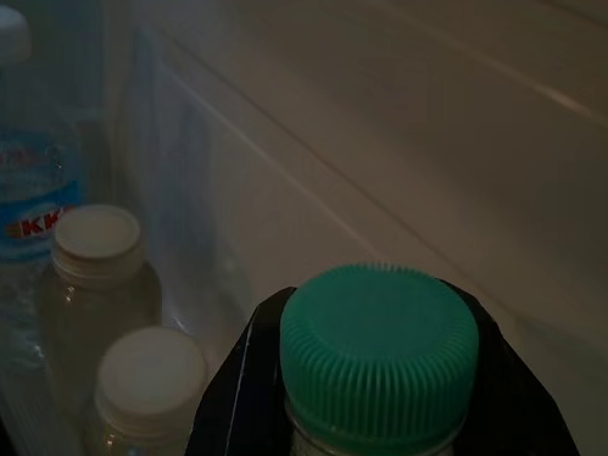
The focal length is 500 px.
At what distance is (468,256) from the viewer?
0.477 feet

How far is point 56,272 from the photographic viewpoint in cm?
20.7

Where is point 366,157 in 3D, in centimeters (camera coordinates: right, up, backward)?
(2.2, 2.5, -17.2)

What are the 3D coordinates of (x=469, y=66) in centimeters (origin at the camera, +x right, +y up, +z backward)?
(4.6, 4.5, -13.3)

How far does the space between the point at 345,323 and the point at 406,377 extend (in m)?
0.012

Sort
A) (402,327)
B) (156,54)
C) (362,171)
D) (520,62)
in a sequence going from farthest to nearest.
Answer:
(156,54)
(362,171)
(520,62)
(402,327)

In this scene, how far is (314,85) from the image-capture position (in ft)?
0.608

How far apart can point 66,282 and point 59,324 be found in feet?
0.075

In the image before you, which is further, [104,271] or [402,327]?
[104,271]

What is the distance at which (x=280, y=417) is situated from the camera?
2.63 inches

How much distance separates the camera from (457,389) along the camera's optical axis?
64 millimetres

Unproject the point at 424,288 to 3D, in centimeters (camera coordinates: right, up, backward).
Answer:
(1.8, -0.9, -7.5)

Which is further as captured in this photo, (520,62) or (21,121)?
(21,121)

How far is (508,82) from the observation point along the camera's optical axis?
126 mm

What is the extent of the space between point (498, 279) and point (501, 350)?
72 mm

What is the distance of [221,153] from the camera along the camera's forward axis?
0.802 feet

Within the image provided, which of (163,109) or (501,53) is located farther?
(163,109)

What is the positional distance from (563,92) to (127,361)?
0.503 feet

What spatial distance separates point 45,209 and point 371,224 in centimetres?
15.6

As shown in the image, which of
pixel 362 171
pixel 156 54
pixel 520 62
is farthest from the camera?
pixel 156 54

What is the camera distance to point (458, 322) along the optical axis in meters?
0.069

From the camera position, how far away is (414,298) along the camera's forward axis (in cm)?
7.3
